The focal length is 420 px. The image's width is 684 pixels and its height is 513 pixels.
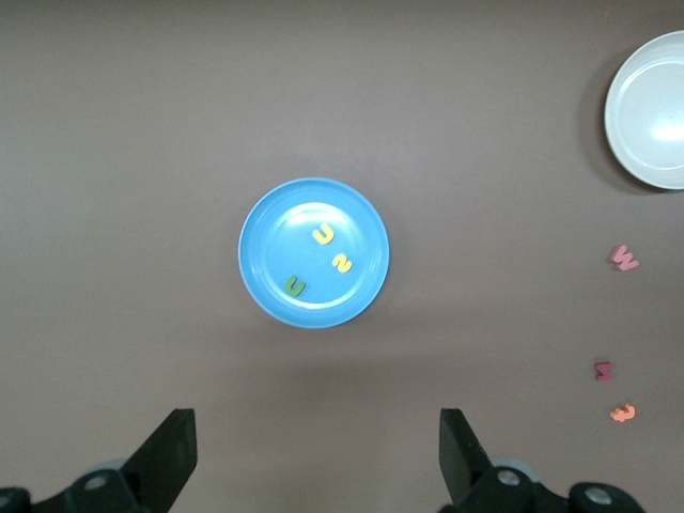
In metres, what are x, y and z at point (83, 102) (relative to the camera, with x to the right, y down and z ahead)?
(-0.350, -0.213, 0.550)

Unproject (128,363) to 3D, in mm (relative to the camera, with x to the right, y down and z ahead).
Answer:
(-305, 145, 579)

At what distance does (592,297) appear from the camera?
22.39 inches

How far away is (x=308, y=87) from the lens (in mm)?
547

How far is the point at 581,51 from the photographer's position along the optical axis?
1.774ft

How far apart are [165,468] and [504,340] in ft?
1.74

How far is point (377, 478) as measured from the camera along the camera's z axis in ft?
1.94

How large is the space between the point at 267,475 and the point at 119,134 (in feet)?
1.70

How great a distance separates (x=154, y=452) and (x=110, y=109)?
566mm

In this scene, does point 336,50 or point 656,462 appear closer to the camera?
point 336,50

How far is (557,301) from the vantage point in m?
0.57

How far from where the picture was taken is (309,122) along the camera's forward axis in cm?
55.1

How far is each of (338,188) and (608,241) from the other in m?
0.38

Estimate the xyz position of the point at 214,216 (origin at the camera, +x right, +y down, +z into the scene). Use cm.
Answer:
(-17.8, -6.1, 56.2)

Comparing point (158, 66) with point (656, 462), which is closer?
point (158, 66)

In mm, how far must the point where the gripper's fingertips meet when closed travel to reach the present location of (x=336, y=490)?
505

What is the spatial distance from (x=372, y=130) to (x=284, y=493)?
0.53 m

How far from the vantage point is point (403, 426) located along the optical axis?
1.918 feet

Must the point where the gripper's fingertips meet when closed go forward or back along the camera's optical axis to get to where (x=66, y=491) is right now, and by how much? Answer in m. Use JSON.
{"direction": "back", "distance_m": 0.062}

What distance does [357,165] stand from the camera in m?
0.56

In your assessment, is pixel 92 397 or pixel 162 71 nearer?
pixel 162 71

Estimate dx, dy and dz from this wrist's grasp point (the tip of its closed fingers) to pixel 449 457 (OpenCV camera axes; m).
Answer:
(0.045, 0.002, -0.029)

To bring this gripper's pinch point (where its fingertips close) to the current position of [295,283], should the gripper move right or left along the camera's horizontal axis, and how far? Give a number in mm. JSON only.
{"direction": "left", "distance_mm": 57}

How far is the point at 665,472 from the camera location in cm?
58.8

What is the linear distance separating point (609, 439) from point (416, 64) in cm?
58.8
